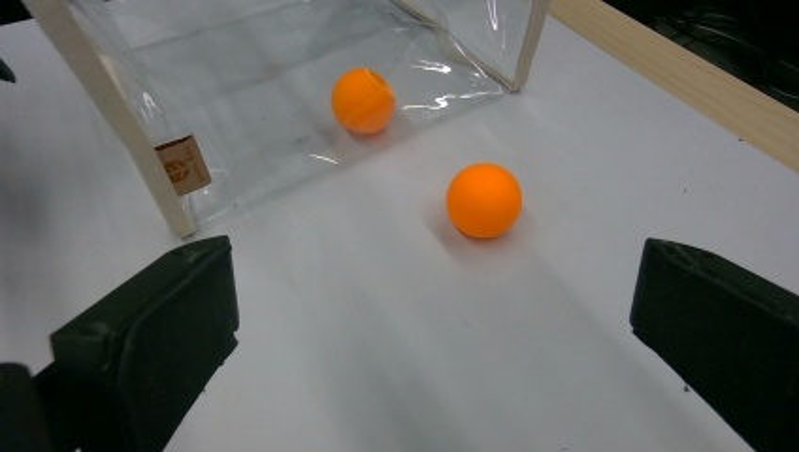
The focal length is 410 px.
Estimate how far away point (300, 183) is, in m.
0.249
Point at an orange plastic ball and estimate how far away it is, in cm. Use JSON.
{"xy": [483, 193], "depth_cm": 20.7}
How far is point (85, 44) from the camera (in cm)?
13.8
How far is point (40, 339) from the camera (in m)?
0.195
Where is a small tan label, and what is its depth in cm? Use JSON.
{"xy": [178, 153], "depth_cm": 18.8}
